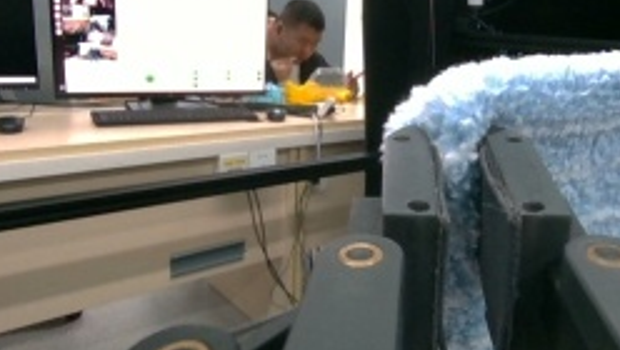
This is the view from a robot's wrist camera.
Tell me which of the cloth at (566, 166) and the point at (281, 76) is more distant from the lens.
the point at (281, 76)

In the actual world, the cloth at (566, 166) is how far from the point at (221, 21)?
about 174 cm

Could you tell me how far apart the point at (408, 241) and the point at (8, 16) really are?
about 173 cm

